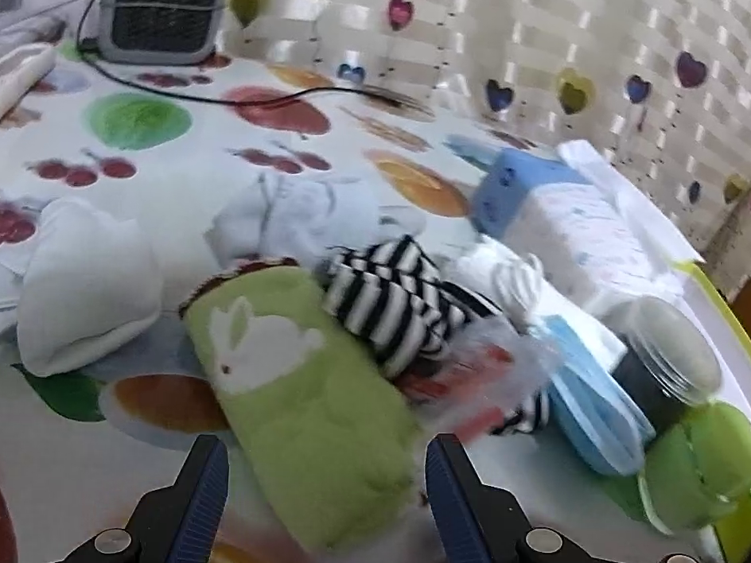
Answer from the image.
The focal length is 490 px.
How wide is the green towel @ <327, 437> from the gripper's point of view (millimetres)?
54 millimetres.
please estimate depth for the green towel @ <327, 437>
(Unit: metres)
0.155 metres.
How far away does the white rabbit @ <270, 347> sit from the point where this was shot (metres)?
0.173 metres.
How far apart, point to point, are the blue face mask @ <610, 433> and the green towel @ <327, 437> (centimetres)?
12.2 centimetres.
